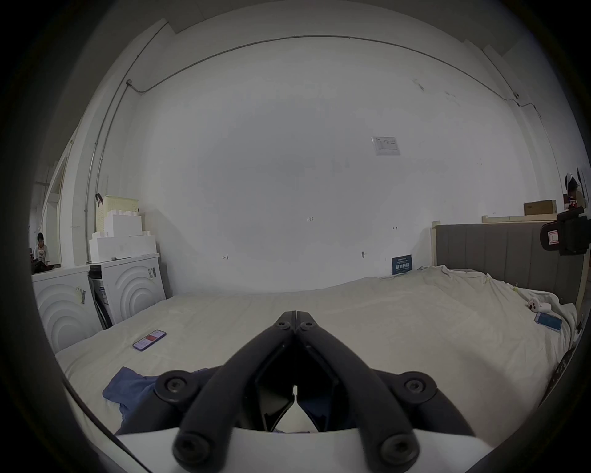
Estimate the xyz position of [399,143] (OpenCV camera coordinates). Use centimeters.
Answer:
(82.5, -75.0, 111.3)

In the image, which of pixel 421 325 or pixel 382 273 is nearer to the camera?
pixel 421 325

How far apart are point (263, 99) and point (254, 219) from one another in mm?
1024

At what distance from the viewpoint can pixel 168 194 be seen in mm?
1225

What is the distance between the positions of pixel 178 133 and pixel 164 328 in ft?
5.24

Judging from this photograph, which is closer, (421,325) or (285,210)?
(421,325)

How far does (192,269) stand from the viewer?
4.036 ft

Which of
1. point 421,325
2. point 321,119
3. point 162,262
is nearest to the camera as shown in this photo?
point 421,325

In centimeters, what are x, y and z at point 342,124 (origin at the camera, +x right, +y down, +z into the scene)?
(35.2, -86.4, 113.2)

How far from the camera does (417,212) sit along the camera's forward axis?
3.686ft

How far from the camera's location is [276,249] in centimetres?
118.6

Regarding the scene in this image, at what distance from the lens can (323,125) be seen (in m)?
1.14

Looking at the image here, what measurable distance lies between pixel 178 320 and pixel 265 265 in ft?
2.21

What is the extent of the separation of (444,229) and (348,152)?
2.888ft

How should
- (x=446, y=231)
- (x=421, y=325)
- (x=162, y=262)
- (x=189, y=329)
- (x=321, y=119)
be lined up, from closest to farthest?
(x=421, y=325) < (x=189, y=329) < (x=446, y=231) < (x=321, y=119) < (x=162, y=262)

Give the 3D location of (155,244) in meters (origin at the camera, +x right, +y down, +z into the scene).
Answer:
(-1.279, 0.064, 1.253)

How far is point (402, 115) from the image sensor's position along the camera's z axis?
1097mm

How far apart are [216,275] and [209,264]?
0.10 metres

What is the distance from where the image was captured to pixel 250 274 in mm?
1200

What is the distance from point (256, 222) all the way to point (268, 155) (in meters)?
0.49

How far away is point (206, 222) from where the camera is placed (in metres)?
1.21

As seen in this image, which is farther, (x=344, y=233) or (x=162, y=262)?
(x=162, y=262)

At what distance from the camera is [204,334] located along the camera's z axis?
1.888 ft
